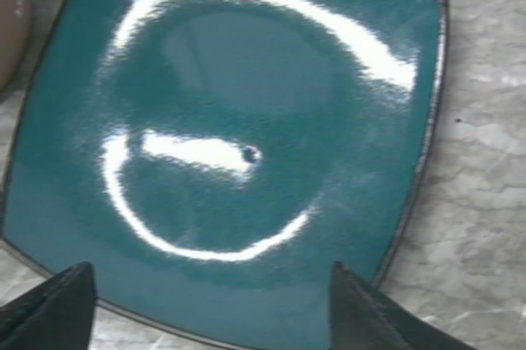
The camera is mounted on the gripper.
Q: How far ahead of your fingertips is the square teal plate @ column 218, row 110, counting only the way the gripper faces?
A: In the gripper's forward direction, the gap from the tips to the square teal plate @ column 218, row 110 measures 4.9 inches.
